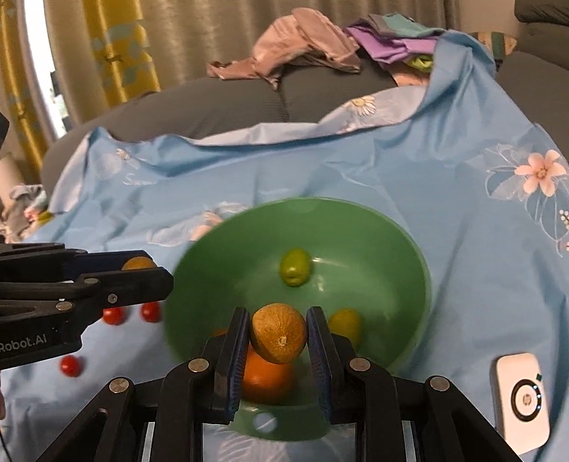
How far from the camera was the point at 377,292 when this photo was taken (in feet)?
0.799

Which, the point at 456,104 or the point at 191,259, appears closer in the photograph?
the point at 191,259

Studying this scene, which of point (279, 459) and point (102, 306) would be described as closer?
point (102, 306)

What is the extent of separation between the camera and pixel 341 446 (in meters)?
0.146

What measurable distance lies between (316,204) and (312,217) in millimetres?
15

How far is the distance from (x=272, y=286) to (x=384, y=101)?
1.482 ft

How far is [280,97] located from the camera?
57.5 centimetres

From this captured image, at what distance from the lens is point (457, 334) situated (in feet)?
0.667

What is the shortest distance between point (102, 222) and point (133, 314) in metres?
0.238

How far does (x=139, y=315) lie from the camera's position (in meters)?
0.280

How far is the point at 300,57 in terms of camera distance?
1.778 feet

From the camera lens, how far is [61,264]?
0.117m

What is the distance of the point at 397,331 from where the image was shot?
19.9 cm

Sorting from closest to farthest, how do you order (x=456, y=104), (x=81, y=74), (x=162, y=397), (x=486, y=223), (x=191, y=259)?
(x=162, y=397) < (x=191, y=259) < (x=486, y=223) < (x=456, y=104) < (x=81, y=74)

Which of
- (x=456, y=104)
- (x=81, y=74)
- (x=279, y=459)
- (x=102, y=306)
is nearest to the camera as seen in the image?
(x=102, y=306)

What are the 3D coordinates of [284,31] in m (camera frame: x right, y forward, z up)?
(0.003, 0.522, 0.487)

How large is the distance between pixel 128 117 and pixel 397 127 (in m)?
0.634

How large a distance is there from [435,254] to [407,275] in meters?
0.119

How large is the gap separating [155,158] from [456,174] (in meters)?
0.639

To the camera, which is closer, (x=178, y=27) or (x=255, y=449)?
(x=255, y=449)

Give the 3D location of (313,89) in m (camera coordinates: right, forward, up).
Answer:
(0.069, 0.554, 0.327)

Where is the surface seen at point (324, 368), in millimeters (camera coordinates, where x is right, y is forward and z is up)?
(13, 77, -44)

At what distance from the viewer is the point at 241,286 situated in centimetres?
28.1
